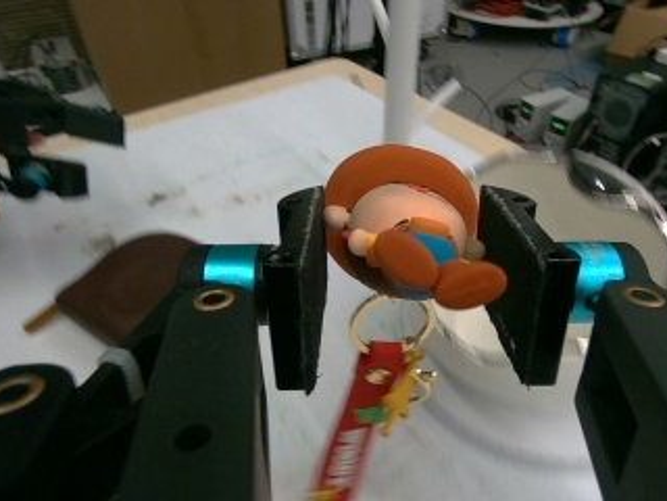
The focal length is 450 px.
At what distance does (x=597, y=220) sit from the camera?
0.697 ft

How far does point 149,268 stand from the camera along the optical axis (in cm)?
30.8

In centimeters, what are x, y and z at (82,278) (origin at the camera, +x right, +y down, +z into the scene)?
(-16.4, 1.9, 30.9)

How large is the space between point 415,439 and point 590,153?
1.483 meters

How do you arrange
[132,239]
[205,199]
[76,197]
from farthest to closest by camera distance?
[205,199], [132,239], [76,197]

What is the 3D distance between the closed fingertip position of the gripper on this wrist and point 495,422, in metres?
0.158

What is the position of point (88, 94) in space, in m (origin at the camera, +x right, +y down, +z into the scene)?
(-0.991, -0.632, 1.907)

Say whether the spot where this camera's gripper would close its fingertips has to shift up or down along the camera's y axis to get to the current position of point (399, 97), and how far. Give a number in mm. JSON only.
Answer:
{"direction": "up", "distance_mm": 109}

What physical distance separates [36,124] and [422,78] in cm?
213.1

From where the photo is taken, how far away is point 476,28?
8.624ft

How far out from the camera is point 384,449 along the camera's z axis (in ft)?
0.775

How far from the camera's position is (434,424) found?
0.800 feet

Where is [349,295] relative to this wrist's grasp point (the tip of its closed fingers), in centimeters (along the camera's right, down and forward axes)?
(-0.6, 2.5, 20.6)

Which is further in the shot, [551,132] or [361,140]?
[551,132]

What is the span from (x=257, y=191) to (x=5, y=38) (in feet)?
7.082

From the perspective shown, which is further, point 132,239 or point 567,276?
point 132,239

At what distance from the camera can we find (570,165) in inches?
8.75

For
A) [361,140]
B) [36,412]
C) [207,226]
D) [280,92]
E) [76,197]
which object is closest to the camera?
[36,412]

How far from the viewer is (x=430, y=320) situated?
21.0 cm

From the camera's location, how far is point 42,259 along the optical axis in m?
0.363

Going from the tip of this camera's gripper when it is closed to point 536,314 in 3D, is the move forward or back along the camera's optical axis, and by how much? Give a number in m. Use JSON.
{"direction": "back", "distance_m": 0.029}

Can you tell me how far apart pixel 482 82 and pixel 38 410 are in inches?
93.03

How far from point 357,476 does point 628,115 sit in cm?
144.4

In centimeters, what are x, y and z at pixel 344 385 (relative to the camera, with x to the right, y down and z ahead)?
(0.7, 7.9, 26.6)

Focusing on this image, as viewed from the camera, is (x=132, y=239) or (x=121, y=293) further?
(x=132, y=239)

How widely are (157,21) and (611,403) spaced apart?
199.7 cm

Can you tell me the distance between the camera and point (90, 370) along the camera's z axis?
286 millimetres
